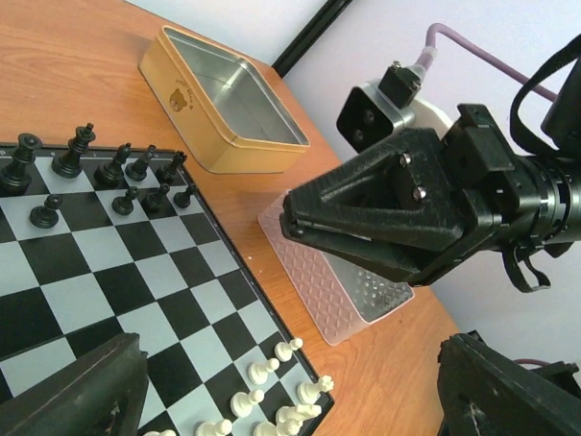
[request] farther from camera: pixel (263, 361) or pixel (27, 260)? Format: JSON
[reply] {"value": "pixel (263, 361)"}
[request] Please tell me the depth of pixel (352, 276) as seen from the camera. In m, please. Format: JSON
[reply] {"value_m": 0.514}
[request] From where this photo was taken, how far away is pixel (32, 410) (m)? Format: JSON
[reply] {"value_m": 0.059}
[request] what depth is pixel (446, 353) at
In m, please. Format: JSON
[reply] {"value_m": 0.088}
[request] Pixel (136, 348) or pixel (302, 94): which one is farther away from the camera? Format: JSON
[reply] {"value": "pixel (302, 94)"}
